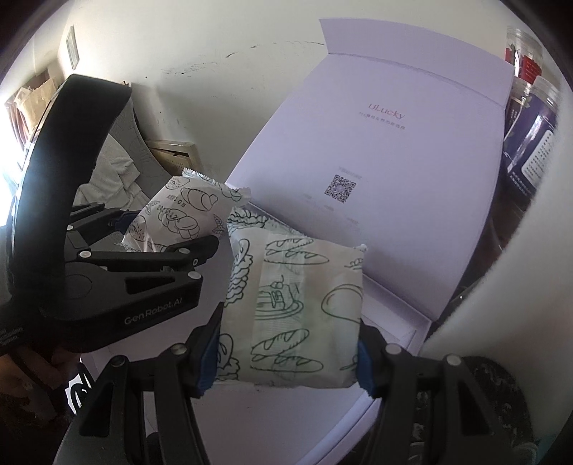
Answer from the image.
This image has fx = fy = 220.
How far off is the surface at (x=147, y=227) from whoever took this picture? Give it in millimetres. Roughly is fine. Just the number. 135
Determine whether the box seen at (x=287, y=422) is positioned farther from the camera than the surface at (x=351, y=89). No.
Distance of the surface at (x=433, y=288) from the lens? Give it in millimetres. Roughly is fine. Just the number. 121
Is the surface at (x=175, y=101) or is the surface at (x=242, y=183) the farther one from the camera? surface at (x=175, y=101)
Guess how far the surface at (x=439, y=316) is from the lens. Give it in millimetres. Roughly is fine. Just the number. 117
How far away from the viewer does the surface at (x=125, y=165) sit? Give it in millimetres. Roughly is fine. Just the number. 553
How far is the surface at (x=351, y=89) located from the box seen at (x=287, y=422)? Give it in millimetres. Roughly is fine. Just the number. 306
